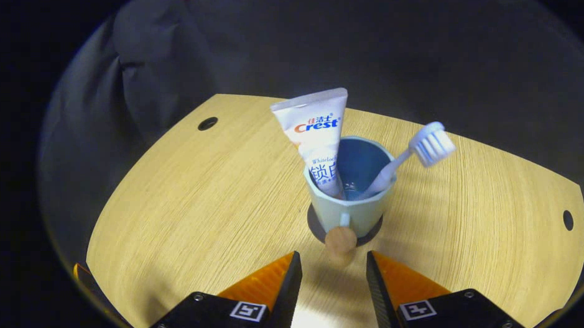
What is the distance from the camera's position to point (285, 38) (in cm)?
26.2

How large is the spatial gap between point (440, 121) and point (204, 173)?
0.40m

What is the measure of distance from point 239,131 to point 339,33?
0.860ft

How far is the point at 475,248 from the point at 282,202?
247 millimetres

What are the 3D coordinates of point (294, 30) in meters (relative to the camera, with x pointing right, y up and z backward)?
(-0.009, 0.231, -0.240)

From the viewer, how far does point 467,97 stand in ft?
0.60

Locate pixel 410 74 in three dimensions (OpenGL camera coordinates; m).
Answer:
(0.157, 0.147, -0.216)

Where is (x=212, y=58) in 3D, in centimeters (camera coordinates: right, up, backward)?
(-20.1, 27.7, -38.0)

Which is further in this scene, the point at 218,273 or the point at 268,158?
the point at 268,158

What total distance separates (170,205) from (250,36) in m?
0.35

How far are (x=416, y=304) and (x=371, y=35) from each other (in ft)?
0.99

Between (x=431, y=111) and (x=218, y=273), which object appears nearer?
(x=218, y=273)

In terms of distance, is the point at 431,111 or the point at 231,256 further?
the point at 431,111

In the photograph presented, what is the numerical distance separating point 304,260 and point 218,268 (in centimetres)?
10.3

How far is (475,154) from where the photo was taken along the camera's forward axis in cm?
22.0

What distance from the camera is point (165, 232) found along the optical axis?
0.24 metres

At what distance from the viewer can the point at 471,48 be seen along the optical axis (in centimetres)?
11.9

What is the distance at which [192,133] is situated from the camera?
16.42 inches

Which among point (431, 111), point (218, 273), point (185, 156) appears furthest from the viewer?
point (185, 156)

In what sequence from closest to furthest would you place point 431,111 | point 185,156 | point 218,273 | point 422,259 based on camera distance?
point 422,259, point 218,273, point 431,111, point 185,156

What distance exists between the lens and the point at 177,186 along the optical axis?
0.30m

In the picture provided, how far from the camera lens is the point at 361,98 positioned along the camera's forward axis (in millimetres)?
308

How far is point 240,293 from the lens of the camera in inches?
3.34
